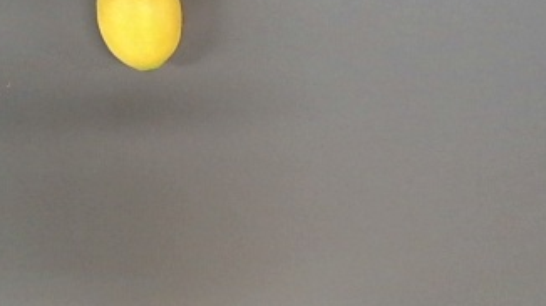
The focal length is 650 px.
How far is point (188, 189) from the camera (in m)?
0.591
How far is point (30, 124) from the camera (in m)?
0.575
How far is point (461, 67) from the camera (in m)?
0.554
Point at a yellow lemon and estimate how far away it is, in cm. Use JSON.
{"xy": [138, 5], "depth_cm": 48.5}
